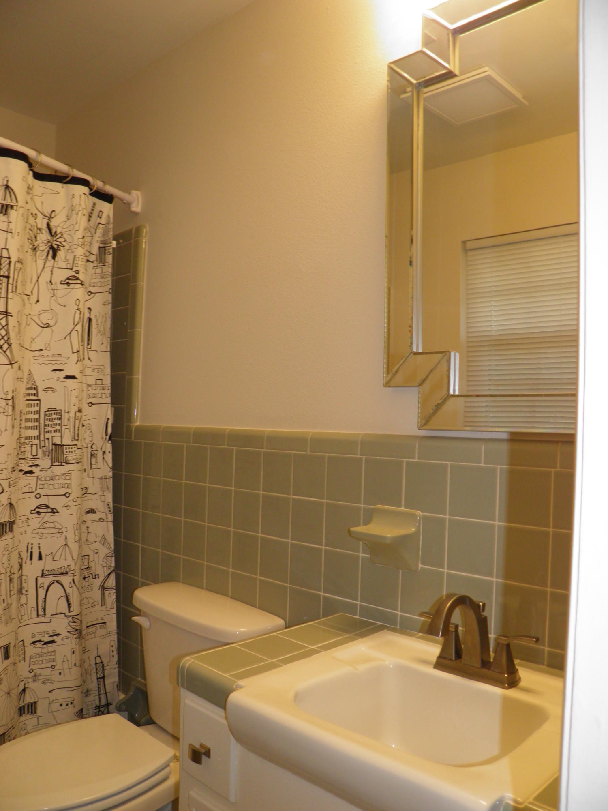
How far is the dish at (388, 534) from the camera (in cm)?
139.2
